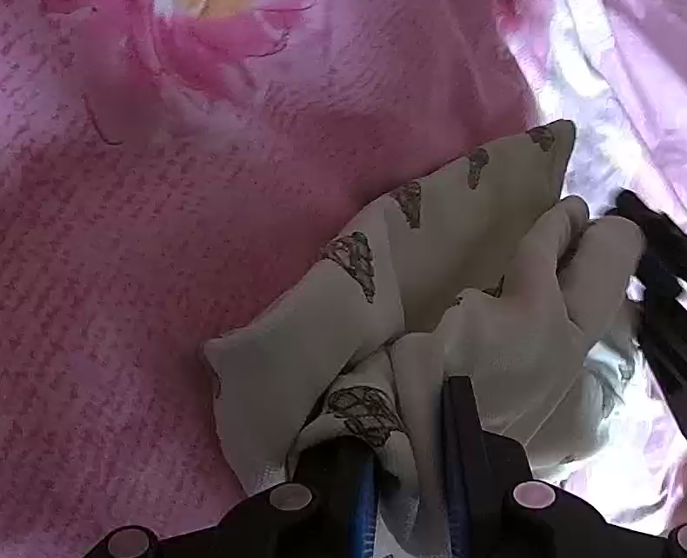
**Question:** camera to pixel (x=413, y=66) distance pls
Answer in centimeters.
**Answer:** Close to 15.8 centimeters.

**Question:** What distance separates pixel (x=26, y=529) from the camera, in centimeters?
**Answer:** About 7.6 centimeters from the camera.

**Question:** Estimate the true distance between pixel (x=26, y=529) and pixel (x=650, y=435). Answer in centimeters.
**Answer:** Around 61.4 centimeters, point to point.

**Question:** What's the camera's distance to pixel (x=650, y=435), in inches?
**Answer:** Roughly 20.5 inches from the viewpoint.

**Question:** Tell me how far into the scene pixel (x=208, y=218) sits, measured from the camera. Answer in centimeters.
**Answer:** 10.7 centimeters from the camera.

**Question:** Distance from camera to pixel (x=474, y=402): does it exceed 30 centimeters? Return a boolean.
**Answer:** false

